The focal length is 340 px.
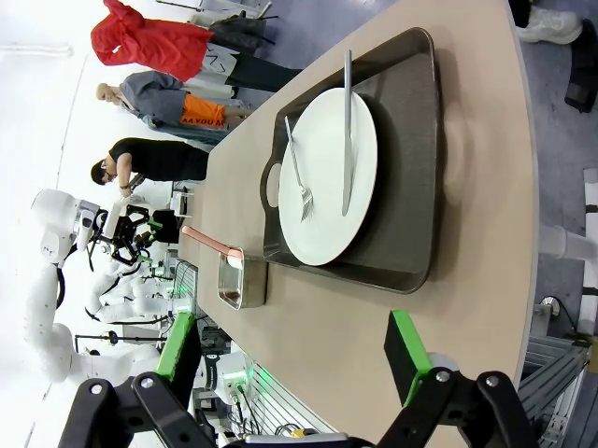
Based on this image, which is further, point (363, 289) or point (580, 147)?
point (580, 147)

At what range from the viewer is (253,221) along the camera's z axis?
0.767m

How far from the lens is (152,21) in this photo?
6.114 ft

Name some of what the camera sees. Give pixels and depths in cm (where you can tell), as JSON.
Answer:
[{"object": "tray", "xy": [410, 186], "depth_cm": 35.4}, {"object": "pan", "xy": [241, 277]}]

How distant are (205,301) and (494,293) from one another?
101.0cm

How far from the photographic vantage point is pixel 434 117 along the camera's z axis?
30.3 centimetres

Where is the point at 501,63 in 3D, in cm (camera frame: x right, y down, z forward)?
(19.0, -15.7, 25.4)

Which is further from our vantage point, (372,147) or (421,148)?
(372,147)

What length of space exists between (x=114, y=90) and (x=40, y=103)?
93.44 inches

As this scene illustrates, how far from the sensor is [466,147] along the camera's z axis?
29.2cm

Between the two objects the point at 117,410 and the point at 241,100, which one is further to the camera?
the point at 241,100

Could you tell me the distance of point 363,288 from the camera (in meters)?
0.412

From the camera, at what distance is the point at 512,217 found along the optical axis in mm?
246

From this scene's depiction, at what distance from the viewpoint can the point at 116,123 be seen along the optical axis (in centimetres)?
431.9

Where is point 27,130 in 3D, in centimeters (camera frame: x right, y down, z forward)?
(-389.6, -142.0, 355.8)

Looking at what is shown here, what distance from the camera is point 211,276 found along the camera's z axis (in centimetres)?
106.5

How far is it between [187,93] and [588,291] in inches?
133.73

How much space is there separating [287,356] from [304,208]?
26.0cm
